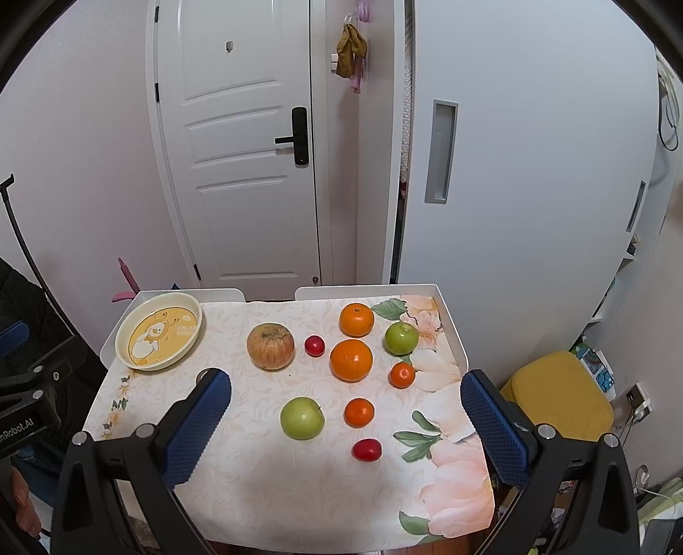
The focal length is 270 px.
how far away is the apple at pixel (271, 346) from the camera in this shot Roughly 37 cm.
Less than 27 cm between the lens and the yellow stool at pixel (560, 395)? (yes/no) No
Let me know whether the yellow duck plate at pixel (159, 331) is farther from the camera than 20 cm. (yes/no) Yes
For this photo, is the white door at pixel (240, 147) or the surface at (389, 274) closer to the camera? The surface at (389, 274), by the look of it.
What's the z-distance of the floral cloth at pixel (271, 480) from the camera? Depth: 26 cm.
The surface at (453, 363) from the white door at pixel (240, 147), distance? I'd say 123 cm.
